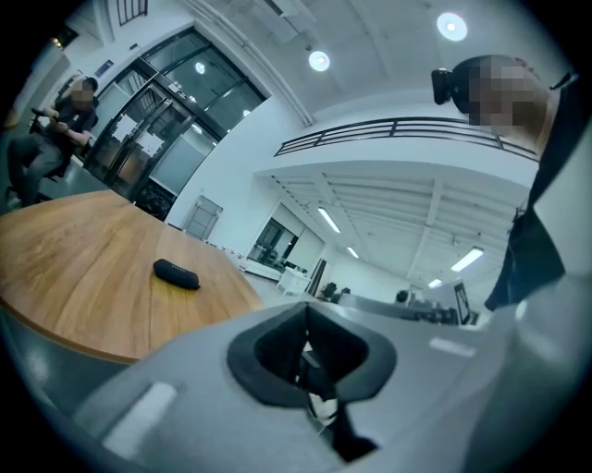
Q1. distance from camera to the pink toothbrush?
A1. Not in frame.

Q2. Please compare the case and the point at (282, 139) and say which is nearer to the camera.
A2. The case.

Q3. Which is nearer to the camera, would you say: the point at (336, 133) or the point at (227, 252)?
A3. The point at (336, 133).

